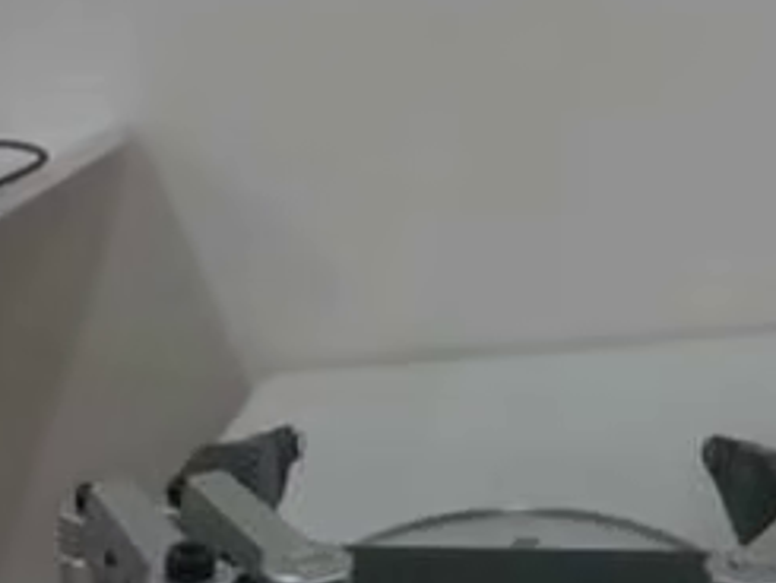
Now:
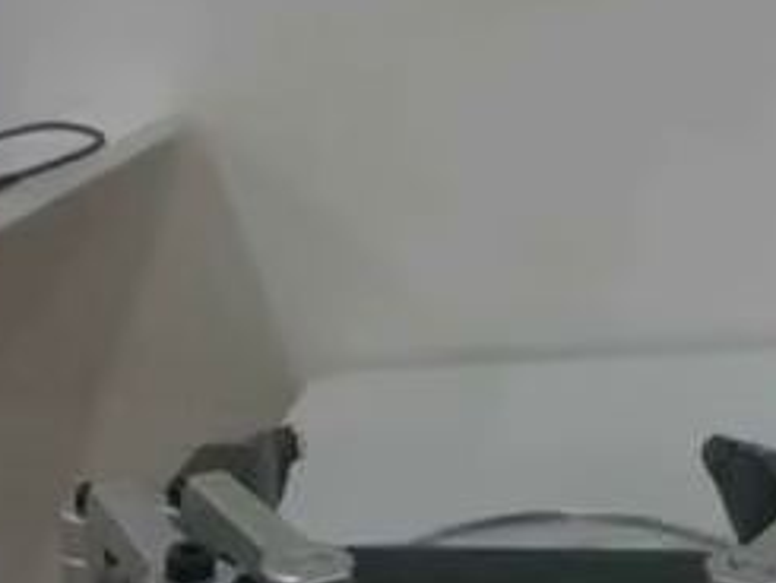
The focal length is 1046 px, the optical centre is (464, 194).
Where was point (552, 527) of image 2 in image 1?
[494, 523]
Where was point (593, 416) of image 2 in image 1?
[534, 413]
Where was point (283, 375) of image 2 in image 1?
[234, 375]
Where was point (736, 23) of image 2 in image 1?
[664, 28]
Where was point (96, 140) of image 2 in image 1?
[39, 158]
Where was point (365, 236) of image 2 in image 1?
[310, 241]
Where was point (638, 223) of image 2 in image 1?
[575, 223]
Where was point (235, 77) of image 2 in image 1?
[177, 88]
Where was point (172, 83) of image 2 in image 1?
[114, 95]
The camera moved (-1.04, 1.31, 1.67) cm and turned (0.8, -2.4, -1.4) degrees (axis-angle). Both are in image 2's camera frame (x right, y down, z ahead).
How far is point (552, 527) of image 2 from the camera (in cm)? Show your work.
Match in image 1: (494, 523)
Lens distortion: small
Without the rotation = (494, 523) rotated by (-0.8, 2.4, 1.4) degrees = (530, 541)
Shift in x = 530 − 552 = -22 px
Pixels from centre = 530 − 464 = 66 px
Depth = (focal length × move right − pixels from centre × move ahead) ÷ shift = (1046 × (-1.04) − 66 × 1.67) ÷ (-22) = (-1087.84 − 110.22) ÷ (-22) = -1198.06 ÷ (-22) = 54.5 cm
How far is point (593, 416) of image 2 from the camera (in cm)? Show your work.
Match in image 1: (534, 413)
Lens distortion: small
Without the rotation = (534, 413) rotated by (-0.8, 2.4, 1.4) degrees = (573, 431)
Shift in x = 573 − 593 = -20 px
Pixels from centre = 573 − 464 = 109 px
Depth = (focal length × move right − pixels from centre × move ahead) ÷ shift = (1046 × (-1.04) − 109 × 1.67) ÷ (-20) = (-1087.84 − 182.03) ÷ (-20) = -1269.87 ÷ (-20) = 63.5 cm
